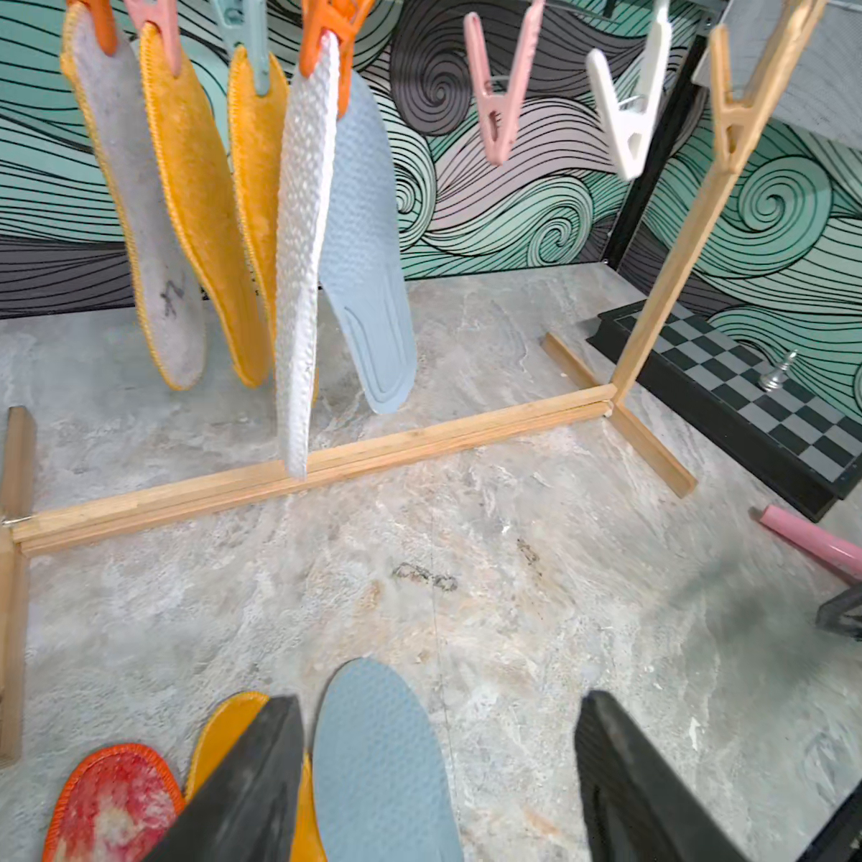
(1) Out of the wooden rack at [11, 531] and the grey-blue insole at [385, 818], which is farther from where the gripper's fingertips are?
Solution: The wooden rack
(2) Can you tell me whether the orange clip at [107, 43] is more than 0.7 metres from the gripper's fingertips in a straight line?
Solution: No
